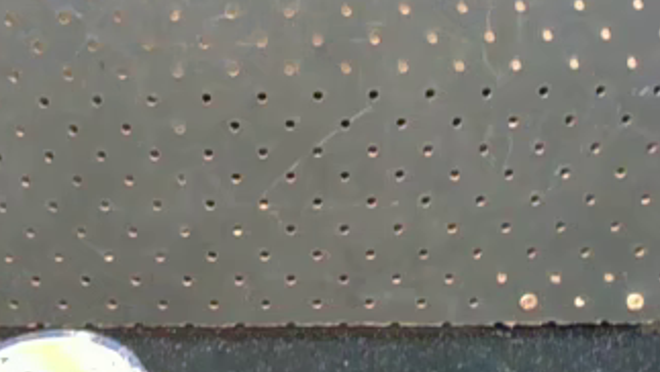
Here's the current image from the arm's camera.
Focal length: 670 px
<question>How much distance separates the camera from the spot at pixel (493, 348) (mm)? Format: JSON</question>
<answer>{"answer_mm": 333}</answer>
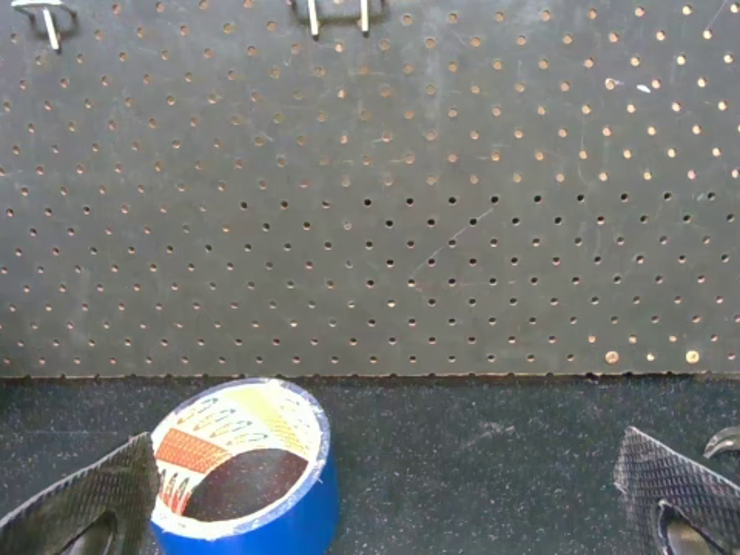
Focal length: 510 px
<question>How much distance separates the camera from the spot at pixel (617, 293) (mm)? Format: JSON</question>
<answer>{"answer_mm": 304}</answer>
